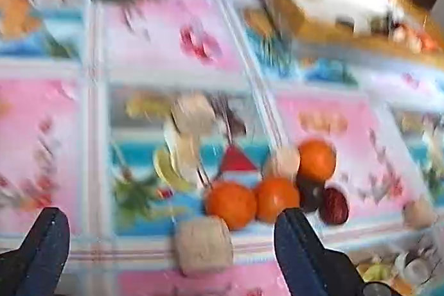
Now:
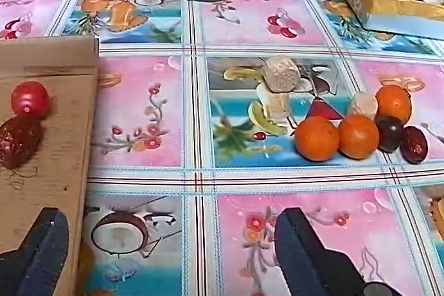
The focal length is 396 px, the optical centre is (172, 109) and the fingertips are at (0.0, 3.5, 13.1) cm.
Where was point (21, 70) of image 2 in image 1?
out of view
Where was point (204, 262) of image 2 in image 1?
out of view
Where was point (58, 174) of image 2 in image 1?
out of view
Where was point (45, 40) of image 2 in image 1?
out of view
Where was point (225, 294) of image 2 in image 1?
out of view
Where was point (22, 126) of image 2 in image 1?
out of view
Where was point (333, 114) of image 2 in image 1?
[249, 166]
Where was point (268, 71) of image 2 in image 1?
[180, 114]
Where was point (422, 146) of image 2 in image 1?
[343, 208]
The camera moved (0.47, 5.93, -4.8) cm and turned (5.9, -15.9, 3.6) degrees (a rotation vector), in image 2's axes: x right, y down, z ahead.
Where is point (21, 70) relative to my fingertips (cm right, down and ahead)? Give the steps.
In image 1: out of view, so can't triangulate
Depth ≈ 33.1 cm
Right of the camera ≈ -13.4 cm
Down from the camera ≈ -3.4 cm
Offset = (right, down, depth) - fingertips = (-13.4, -3.4, 33.1) - (0.0, 3.5, 13.1) = (-13.4, -6.9, 20.0) cm
Between the fingers? no
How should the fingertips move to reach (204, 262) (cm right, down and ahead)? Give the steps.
In image 1: out of view, so can't triangulate
Depth ≈ 21.3 cm
Right of the camera ≈ 1.8 cm
Down from the camera ≈ 8.7 cm
Offset = (right, down, depth) - fingertips = (1.8, 8.7, 21.3) - (0.0, 3.5, 13.1) = (1.8, 5.2, 8.2) cm
Between the fingers? no
